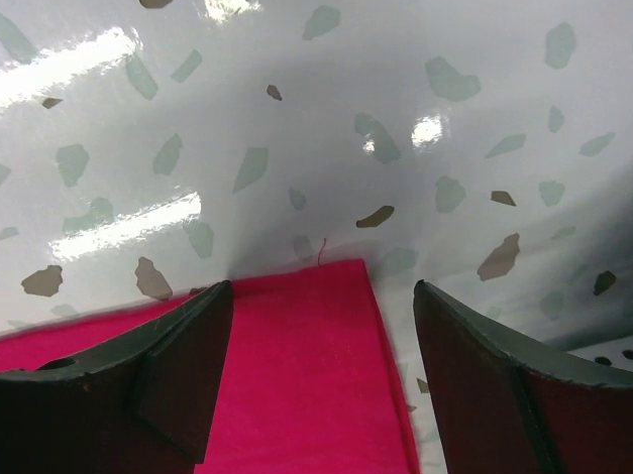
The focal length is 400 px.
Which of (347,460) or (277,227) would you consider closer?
(277,227)

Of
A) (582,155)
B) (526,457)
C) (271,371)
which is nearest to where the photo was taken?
(526,457)

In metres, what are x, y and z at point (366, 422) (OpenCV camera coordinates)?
(0.026, 0.094, 0.198)

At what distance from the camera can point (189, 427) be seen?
3.98 inches

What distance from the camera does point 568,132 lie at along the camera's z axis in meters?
0.126

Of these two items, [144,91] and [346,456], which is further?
[346,456]

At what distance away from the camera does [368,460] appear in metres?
0.216

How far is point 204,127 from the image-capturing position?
0.122 m

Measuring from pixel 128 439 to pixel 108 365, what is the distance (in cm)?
1.4

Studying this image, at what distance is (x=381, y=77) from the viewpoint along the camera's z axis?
11.6 centimetres

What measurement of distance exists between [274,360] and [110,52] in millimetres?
129

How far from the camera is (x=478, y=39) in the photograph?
11.2cm

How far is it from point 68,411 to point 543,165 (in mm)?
144

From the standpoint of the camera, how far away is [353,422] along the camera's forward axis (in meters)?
0.198

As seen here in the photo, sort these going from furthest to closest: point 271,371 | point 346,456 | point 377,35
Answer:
point 346,456
point 271,371
point 377,35

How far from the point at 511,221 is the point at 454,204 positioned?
0.024 metres

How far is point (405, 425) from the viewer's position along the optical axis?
0.664 feet

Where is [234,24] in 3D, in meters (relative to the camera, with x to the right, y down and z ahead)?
(-0.022, -0.057, 0.108)

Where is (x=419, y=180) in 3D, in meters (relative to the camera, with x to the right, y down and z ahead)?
(0.035, -0.019, 0.133)

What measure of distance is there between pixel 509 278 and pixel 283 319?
0.093 m

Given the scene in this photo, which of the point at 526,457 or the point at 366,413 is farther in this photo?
the point at 366,413

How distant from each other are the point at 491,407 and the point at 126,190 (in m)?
0.122

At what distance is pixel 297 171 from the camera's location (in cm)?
13.0
